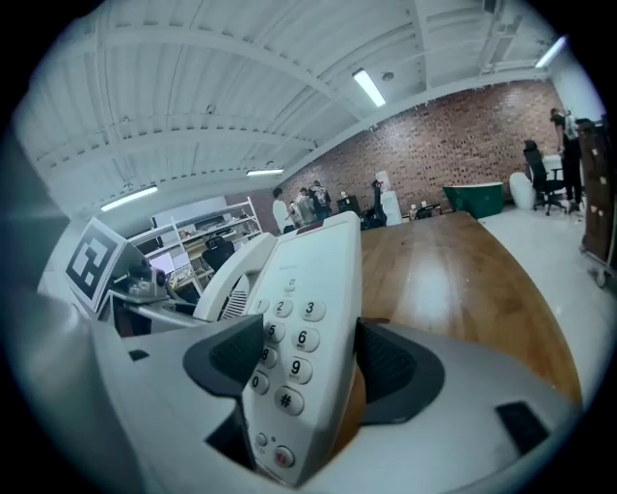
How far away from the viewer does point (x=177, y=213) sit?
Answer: 377.4 centimeters
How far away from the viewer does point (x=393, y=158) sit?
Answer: 262.6 centimeters
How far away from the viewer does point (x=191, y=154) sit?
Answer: 206.5 centimeters
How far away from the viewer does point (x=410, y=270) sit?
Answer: 29.2 centimeters
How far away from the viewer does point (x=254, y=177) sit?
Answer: 426.3 centimeters
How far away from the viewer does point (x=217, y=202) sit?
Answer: 453.5 centimeters
